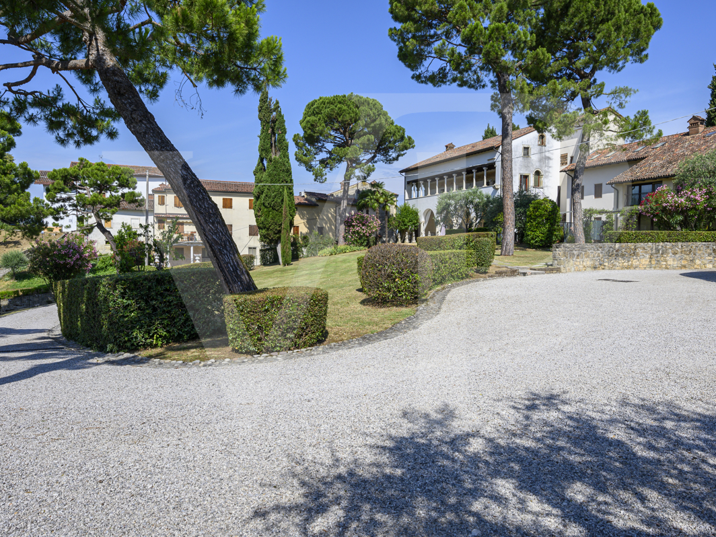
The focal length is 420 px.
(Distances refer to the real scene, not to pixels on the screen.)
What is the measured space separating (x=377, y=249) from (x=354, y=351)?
3601mm

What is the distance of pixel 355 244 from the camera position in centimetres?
2995

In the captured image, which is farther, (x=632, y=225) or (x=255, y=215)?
(x=255, y=215)

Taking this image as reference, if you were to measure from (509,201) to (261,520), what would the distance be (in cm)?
1766

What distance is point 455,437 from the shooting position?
318 centimetres

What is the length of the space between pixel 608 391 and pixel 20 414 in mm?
5587

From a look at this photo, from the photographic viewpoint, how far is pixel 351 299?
10482 millimetres

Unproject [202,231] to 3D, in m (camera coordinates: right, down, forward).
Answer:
(-2.55, -0.62, 7.02)

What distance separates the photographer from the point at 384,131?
2322 centimetres

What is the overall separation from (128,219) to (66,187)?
17764mm

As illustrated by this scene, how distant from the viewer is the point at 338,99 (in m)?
23.7

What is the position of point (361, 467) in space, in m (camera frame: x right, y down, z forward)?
(0.02, 1.32, 2.81)

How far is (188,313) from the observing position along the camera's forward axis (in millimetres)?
7288

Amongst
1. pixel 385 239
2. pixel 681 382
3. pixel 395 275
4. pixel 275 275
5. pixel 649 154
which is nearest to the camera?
pixel 681 382

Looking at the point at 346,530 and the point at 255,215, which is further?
the point at 255,215

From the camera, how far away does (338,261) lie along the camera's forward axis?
20493 millimetres

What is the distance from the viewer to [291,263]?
1081 inches

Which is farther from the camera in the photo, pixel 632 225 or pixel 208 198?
pixel 632 225

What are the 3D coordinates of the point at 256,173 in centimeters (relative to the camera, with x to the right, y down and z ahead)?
(-701, -650, 2924)

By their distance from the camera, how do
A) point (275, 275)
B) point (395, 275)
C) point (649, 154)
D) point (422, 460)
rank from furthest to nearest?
point (649, 154)
point (275, 275)
point (395, 275)
point (422, 460)

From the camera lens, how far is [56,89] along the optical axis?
27.5 feet

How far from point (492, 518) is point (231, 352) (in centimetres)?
511

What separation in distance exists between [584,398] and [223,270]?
5.51 meters
